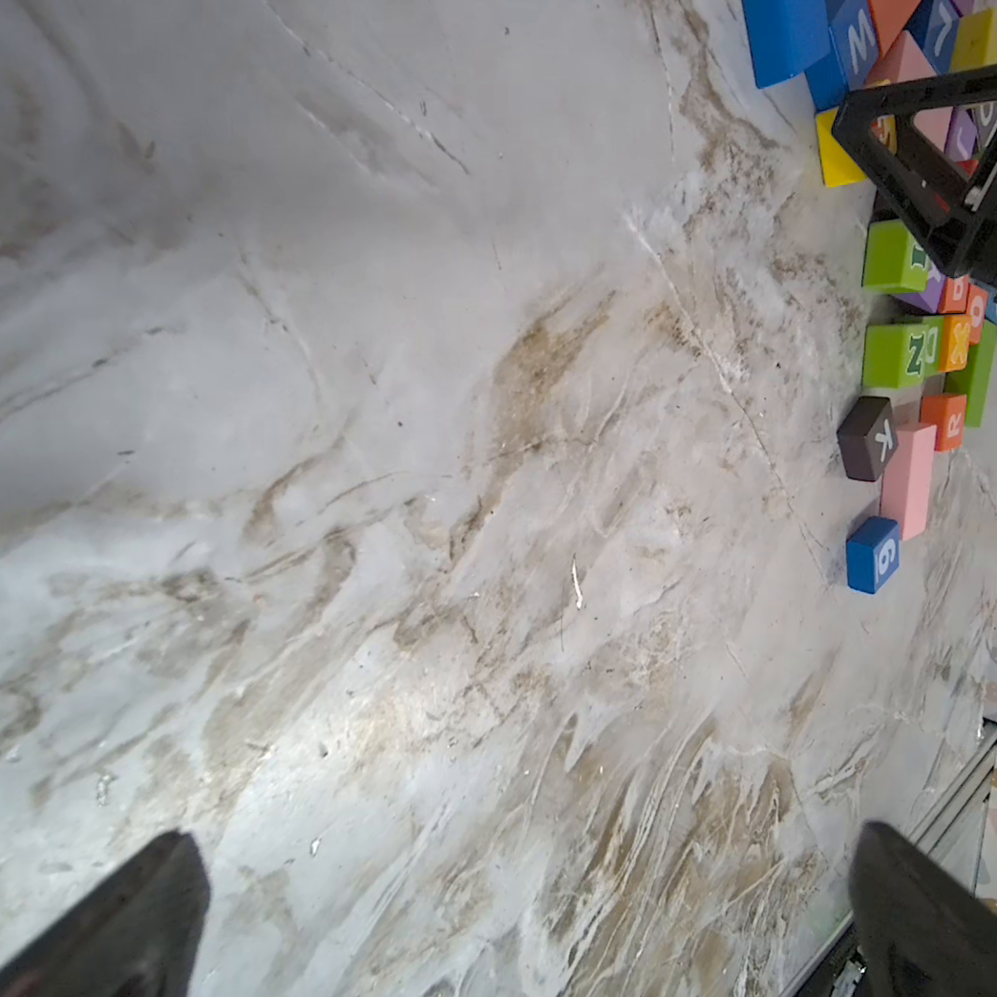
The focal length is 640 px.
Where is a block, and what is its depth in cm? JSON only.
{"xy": [783, 6], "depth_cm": 22.0}
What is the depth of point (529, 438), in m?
0.201
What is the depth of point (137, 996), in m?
0.080
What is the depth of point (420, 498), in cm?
18.0
